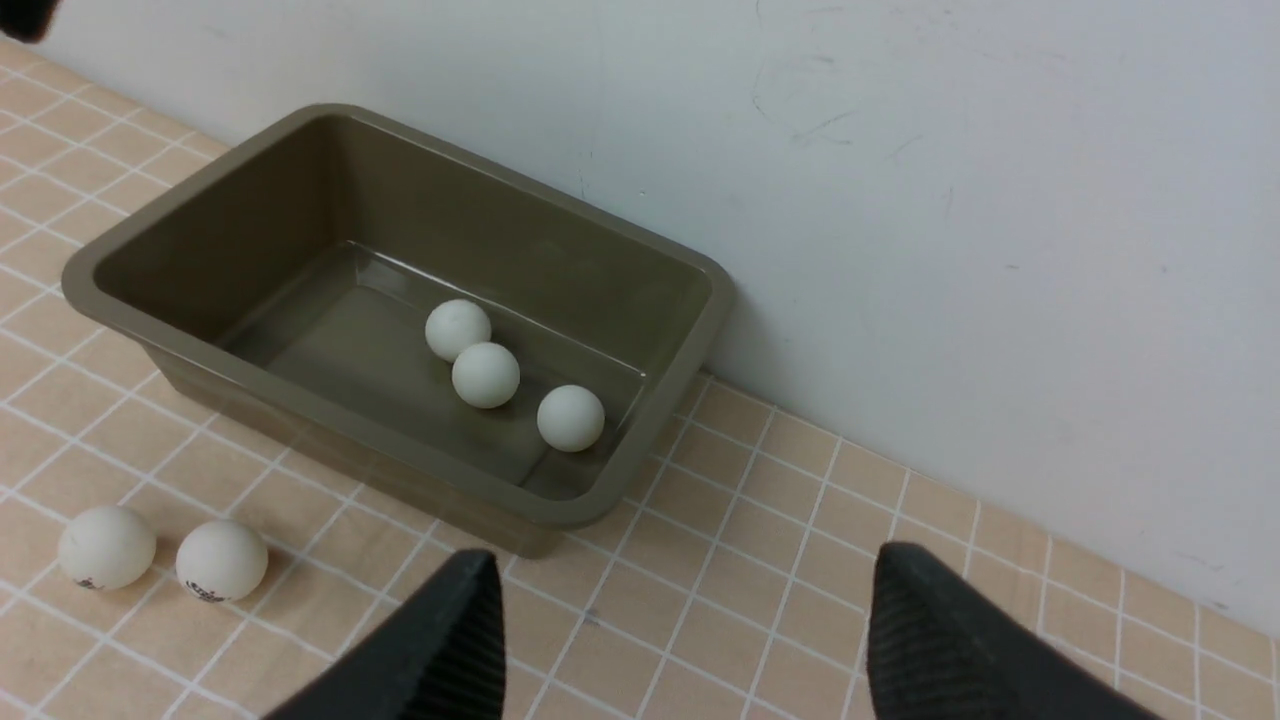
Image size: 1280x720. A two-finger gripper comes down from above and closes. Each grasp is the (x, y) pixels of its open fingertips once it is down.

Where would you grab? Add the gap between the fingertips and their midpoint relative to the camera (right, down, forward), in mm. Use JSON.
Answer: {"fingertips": [[109, 500], [119, 635]], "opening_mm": 79, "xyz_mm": [-265, 92, 443]}

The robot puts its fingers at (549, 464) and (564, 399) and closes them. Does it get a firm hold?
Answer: Yes

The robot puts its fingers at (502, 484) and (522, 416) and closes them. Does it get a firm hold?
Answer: No

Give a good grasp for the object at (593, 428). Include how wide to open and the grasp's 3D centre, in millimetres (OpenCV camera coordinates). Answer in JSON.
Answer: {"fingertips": [[522, 460], [606, 403]], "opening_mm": 72, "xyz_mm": [-57, 34, 556]}

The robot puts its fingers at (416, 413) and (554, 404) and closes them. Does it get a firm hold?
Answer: No

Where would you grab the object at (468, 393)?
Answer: [[426, 385], [541, 395]]

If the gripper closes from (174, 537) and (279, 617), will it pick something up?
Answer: Yes

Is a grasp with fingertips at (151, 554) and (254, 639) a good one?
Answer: No

